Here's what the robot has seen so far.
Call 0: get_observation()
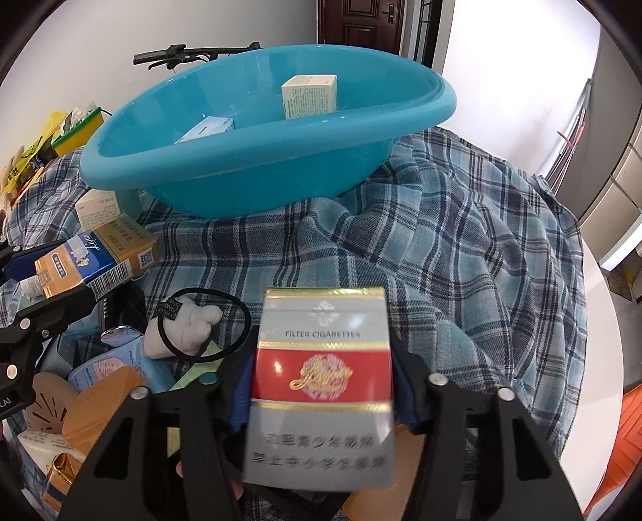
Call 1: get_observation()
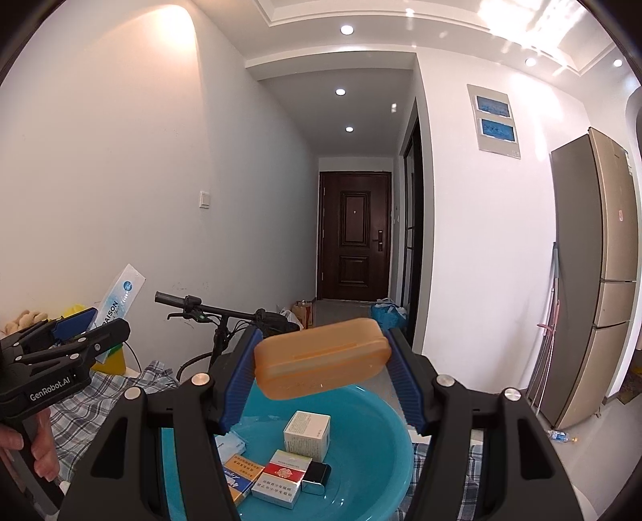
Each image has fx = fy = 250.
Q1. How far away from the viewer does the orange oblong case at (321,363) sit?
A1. 9.3 centimetres.

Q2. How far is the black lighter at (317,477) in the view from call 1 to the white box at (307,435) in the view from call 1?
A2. 6.7 centimetres.

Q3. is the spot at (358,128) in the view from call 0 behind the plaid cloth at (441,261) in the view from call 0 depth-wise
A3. No.

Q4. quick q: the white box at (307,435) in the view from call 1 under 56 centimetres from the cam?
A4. Yes.

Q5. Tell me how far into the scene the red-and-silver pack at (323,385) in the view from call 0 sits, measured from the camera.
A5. 8.6 centimetres.

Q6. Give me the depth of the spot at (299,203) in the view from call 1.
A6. 306.2 centimetres.

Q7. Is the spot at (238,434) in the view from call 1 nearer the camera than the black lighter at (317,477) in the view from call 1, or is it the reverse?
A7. The black lighter at (317,477) in the view from call 1.

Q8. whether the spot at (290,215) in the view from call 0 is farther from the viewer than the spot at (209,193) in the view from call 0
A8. Yes.

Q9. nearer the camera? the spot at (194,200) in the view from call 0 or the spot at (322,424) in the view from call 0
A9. The spot at (322,424) in the view from call 0.

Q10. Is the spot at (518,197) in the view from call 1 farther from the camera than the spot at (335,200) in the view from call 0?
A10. Yes.

